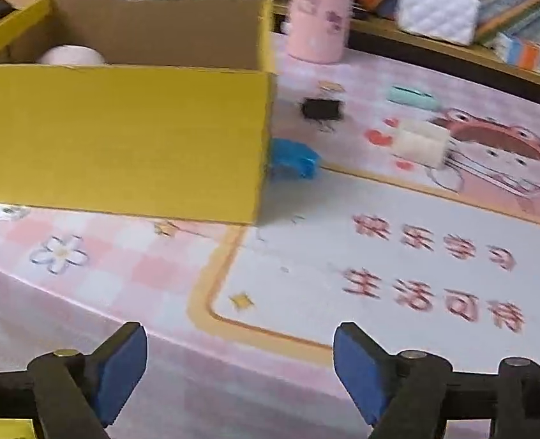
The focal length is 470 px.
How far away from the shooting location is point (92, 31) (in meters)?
0.46

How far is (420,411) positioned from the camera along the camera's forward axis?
7.3cm

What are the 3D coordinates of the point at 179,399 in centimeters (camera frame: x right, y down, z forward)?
(-5.7, 11.6, 28.9)

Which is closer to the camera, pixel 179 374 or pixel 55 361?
pixel 55 361

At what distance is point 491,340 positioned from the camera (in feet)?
0.97

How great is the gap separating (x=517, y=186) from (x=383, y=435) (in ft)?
1.54

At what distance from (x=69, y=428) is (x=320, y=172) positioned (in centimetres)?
38.0

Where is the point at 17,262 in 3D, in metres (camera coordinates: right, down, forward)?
(-0.175, 0.030, 0.298)

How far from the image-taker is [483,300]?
323 millimetres

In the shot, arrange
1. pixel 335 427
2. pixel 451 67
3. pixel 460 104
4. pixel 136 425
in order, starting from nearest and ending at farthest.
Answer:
pixel 335 427, pixel 136 425, pixel 460 104, pixel 451 67

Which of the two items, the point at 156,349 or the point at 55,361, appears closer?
the point at 55,361

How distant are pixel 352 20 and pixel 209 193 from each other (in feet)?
1.73

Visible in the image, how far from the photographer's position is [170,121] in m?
0.30

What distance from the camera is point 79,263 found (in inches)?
12.06

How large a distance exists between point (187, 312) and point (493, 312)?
0.21 metres

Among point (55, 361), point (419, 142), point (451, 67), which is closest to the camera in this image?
point (55, 361)

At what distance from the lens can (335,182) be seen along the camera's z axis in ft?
1.38

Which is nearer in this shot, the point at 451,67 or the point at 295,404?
the point at 295,404

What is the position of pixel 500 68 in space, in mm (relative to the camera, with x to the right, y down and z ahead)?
(379, -243, 687)

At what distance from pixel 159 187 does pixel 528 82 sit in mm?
659

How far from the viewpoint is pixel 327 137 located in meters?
0.48

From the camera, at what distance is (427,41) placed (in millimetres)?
703

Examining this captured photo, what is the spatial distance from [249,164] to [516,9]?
65.0 centimetres
